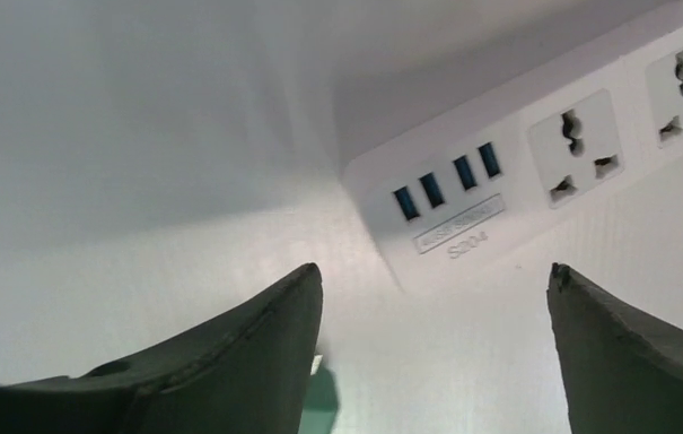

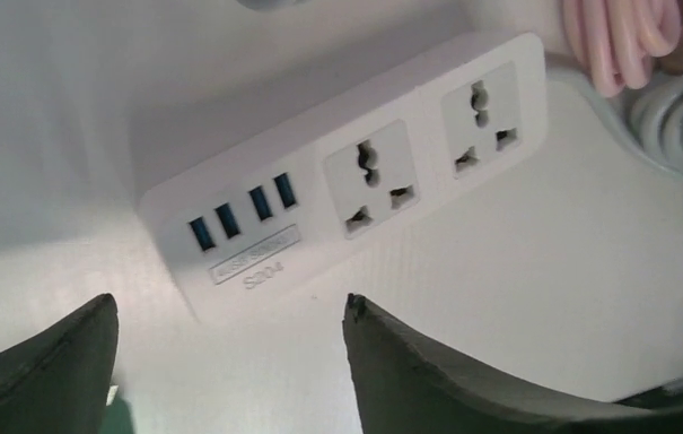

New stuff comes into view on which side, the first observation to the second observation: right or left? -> right
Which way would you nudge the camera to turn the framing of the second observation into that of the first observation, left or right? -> left
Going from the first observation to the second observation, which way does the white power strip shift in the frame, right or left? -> left
